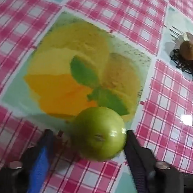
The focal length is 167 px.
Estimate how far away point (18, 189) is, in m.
0.061
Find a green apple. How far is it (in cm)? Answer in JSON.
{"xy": [98, 133], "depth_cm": 9.5}
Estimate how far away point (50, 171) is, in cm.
11.8
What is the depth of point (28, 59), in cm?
14.4
